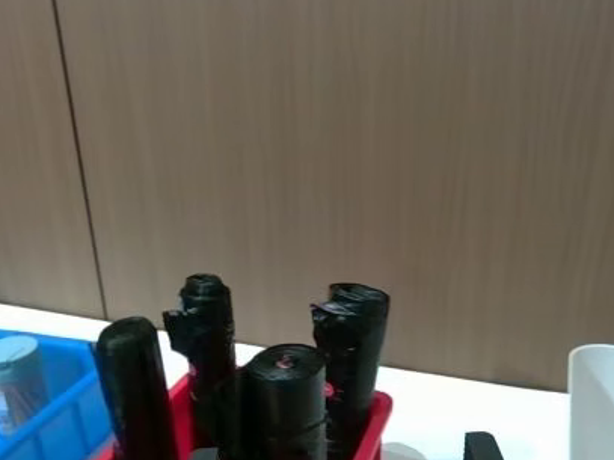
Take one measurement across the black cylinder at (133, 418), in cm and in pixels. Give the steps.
True size ≈ 3.6 cm
Endpoints: (112, 422), (170, 414)
Apparent size = sqrt((170 - 112)^2 + (422 - 414)^2) = 59 px
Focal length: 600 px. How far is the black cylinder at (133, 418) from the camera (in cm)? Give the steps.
Depth = focal length * true size / apparent size = 600 * 3.6 / 59 = 36.6 cm
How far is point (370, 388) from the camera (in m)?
0.438
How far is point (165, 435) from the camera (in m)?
0.391
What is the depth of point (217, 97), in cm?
60.9
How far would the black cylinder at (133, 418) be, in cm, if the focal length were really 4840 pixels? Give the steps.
Depth = focal length * true size / apparent size = 4840 * 3.6 / 59 = 295.3 cm
